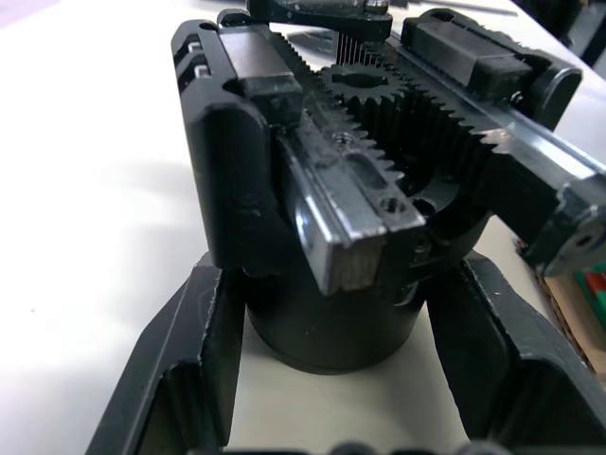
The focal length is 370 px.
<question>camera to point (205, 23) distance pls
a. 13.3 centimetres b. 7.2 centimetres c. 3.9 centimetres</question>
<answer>b. 7.2 centimetres</answer>
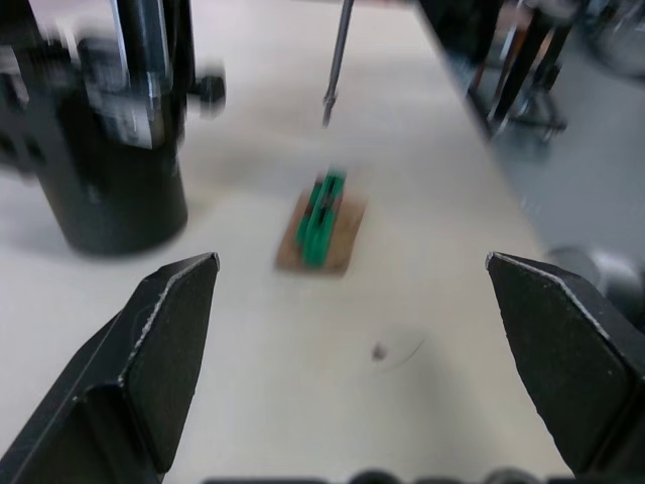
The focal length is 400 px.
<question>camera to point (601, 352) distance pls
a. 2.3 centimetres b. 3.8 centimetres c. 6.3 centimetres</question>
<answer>c. 6.3 centimetres</answer>
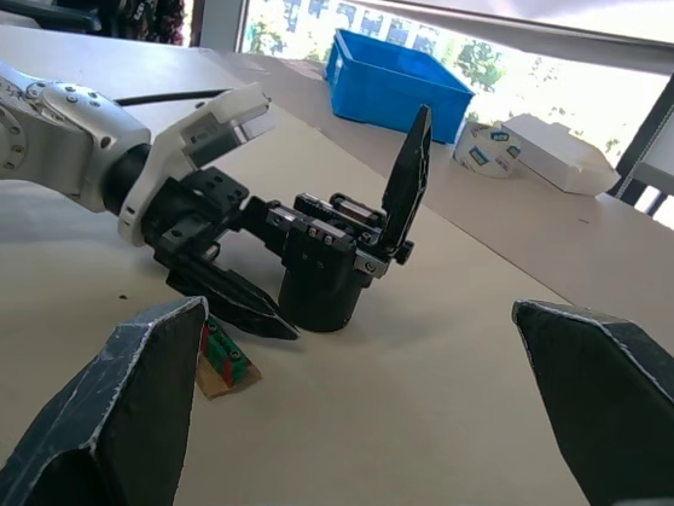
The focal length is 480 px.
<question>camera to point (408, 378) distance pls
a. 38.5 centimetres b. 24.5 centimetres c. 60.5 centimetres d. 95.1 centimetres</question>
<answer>b. 24.5 centimetres</answer>
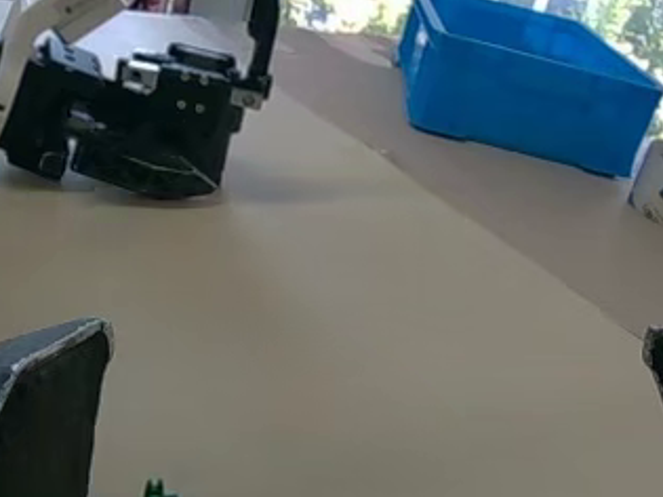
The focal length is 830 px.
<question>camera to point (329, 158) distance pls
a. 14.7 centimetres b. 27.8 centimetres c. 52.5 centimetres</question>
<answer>c. 52.5 centimetres</answer>
